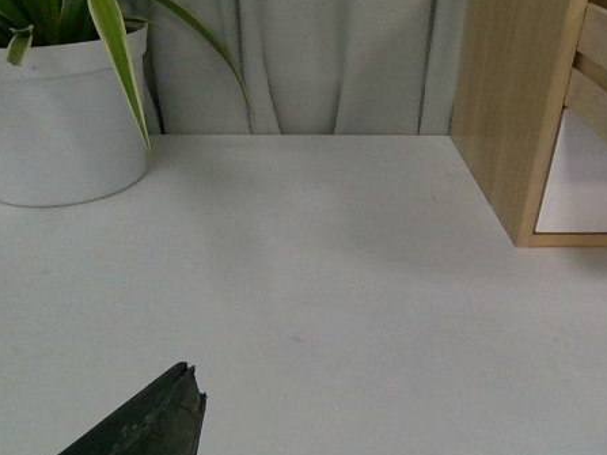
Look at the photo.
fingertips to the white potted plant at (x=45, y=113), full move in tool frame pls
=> 10.1 inches left, 1.2 inches down, 13.5 inches forward
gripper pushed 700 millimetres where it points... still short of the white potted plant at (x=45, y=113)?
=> no
